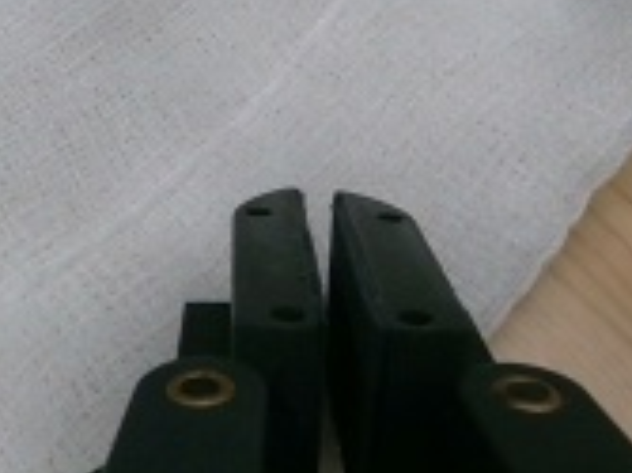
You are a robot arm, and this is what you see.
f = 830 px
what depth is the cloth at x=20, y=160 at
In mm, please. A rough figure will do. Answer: Approximately 107 millimetres.
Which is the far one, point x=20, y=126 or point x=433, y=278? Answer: Point x=20, y=126 is farther.
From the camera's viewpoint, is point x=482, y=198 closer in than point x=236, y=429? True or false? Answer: false
